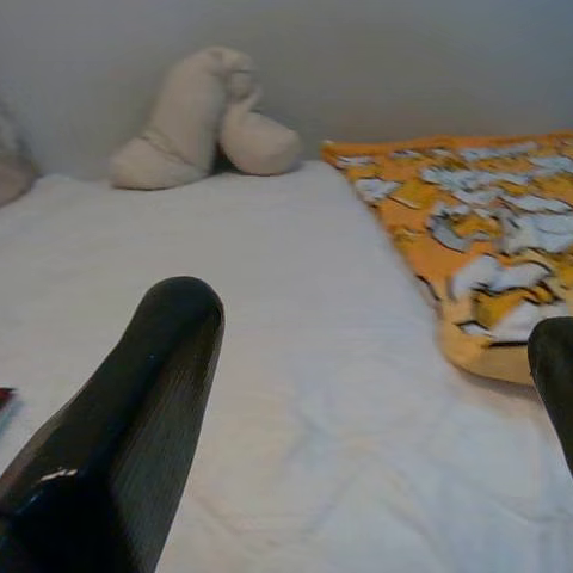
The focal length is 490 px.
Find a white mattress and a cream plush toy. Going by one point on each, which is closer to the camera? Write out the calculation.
White mattress: at (351, 454), depth ≈ 37.6 cm
Cream plush toy: at (210, 94), depth ≈ 109.4 cm
Compare the depths: 37.6 < 109.4
Closer: white mattress
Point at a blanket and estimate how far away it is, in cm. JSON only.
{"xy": [518, 232], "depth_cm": 71.0}
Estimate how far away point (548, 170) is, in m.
1.022
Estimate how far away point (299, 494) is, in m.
0.347
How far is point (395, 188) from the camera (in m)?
0.952
